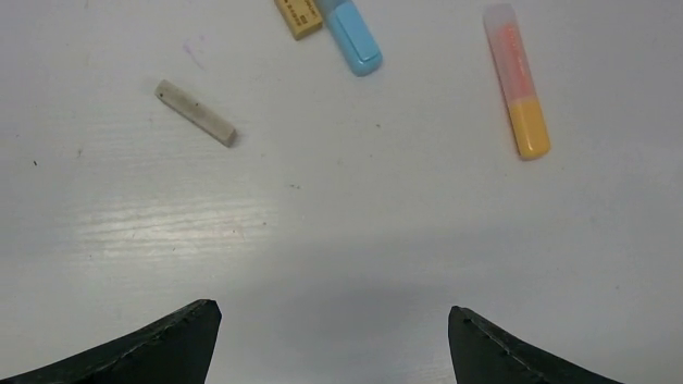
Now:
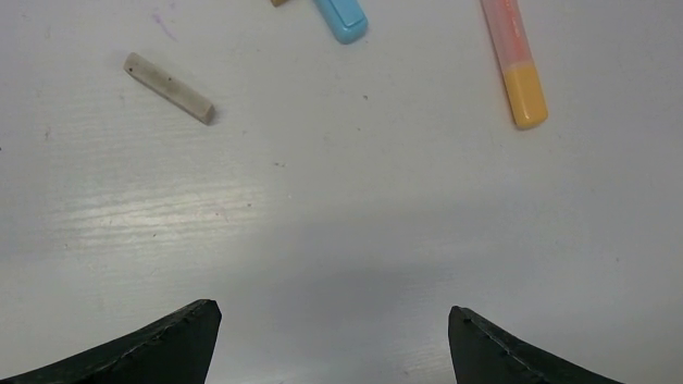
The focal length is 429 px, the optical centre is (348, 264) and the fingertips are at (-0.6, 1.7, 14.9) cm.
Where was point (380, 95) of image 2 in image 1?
[392, 124]
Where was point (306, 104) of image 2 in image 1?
[322, 131]
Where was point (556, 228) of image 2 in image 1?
[558, 256]
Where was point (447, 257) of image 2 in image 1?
[451, 279]
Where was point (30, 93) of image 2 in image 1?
[67, 113]
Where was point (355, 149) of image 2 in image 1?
[366, 175]
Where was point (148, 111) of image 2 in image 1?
[174, 133]
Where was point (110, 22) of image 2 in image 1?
[145, 51]
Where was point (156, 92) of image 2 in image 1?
[183, 116]
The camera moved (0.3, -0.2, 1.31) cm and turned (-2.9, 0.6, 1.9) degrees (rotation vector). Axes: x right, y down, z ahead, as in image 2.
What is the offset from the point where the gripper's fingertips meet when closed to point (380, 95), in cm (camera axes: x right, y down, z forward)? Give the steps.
Same point in image 1: (392, 124)
Lens distortion: small
With the camera's turn undone = (392, 124) rotated by (2.9, -0.6, -1.9) degrees = (383, 98)
Disparity in x = 383 − 380 = 3 px, too small to triangulate
Depth ≈ 30.0 cm
Right of the camera ≈ 2.3 cm
Down from the camera ≈ -12.0 cm
From the fingertips = (right, down, depth) − fingertips = (2.3, -12.0, 30.0) − (-0.6, 1.7, 14.9) = (2.9, -13.7, 15.1) cm
Would closing now pinch that exact spot? no
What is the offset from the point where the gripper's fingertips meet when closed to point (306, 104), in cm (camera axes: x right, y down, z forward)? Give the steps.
Same point in image 1: (322, 131)
Lens distortion: small
With the camera's turn undone = (322, 131) rotated by (2.9, -0.6, -1.9) degrees = (312, 108)
Disparity in x = 312 − 306 = 6 px, too small to triangulate
Depth ≈ 29.1 cm
Right of the camera = (x − centre x) × depth ÷ focal length = (306 − 348) × 29.1 ÷ 429 = -2.8 cm
Down from the camera = (y − centre y) × depth ÷ focal length = (104 − 264) × 29.1 ÷ 429 = -10.9 cm
From the fingertips = (right, down, depth) − fingertips = (-2.8, -10.9, 29.1) − (-0.6, 1.7, 14.9) = (-2.2, -12.6, 14.2) cm
Would closing now pinch that exact spot? no
